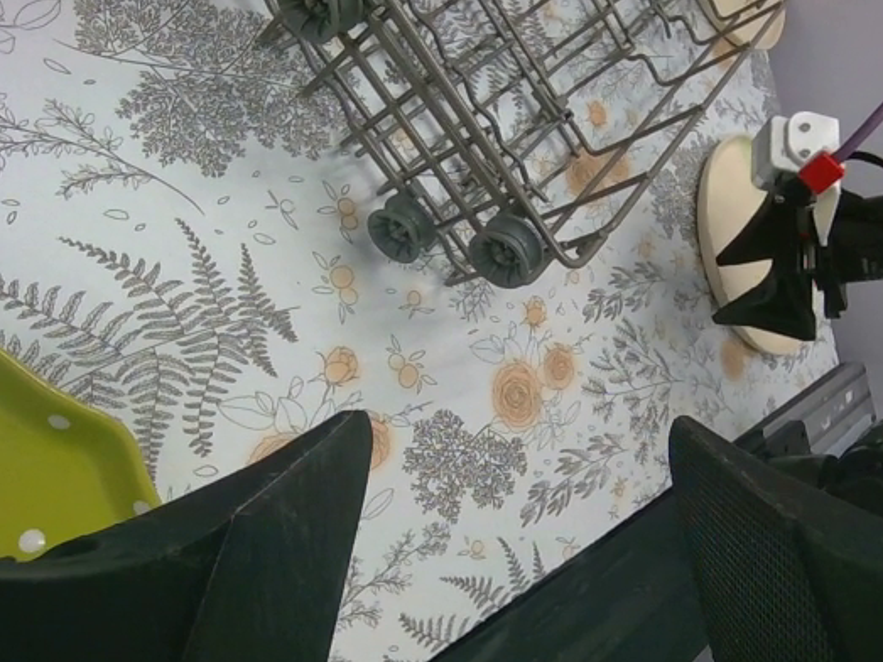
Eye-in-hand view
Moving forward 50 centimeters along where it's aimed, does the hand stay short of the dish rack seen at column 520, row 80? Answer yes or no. No.
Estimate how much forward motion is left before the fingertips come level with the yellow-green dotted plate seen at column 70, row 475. Roughly 3.0 centimeters.
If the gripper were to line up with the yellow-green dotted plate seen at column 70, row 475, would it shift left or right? The answer is left.
